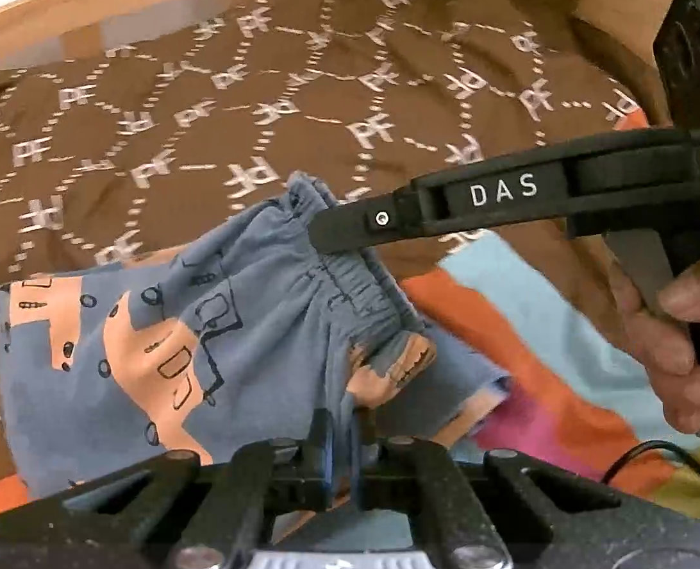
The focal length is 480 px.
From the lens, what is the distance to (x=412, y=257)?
30.9 centimetres

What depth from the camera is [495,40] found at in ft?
1.175

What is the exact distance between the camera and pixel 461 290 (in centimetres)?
28.3

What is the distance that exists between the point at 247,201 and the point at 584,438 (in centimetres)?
24.0

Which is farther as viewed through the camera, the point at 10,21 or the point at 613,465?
the point at 10,21

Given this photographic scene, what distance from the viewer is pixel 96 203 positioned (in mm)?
307

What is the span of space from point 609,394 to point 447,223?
18.0 cm

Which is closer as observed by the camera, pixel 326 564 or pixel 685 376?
pixel 326 564

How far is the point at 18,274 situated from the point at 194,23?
0.352 metres

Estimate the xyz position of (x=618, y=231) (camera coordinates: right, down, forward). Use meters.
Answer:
(0.078, -0.016, 0.122)

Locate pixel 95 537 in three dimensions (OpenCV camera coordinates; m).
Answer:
(-0.040, 0.039, 0.059)

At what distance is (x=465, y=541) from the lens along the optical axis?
61 mm

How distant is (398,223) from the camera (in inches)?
5.19

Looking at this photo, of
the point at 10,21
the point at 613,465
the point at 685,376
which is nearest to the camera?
the point at 685,376

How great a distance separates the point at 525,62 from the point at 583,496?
0.372 meters

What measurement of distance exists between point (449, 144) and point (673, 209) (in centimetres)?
25.6

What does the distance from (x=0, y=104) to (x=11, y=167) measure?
8.1 cm

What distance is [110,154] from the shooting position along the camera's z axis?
0.352m

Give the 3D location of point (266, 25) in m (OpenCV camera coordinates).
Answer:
(-0.083, -0.261, 0.424)

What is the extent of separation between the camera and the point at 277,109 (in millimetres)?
346

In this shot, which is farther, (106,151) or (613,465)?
(106,151)

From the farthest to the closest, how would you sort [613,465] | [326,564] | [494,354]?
[494,354] → [613,465] → [326,564]

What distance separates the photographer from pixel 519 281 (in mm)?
287
